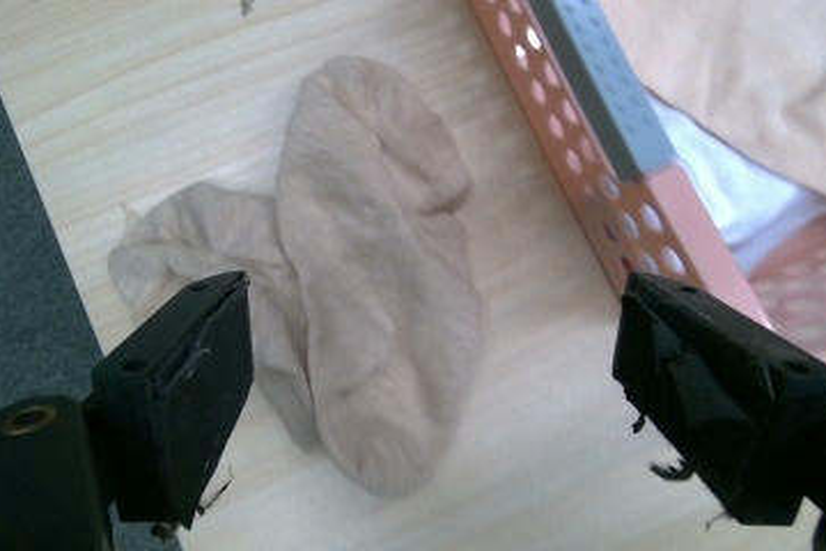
Input: How wide do my fingers need to spread to hold the beige sock seen at (372, 177)? Tell me briefly.
Output: Roughly 0.071 meters.
Input: Give me the longest visible dimension of the beige sock seen at (372, 177). Tell me briefly.
Output: 0.183 meters end to end.
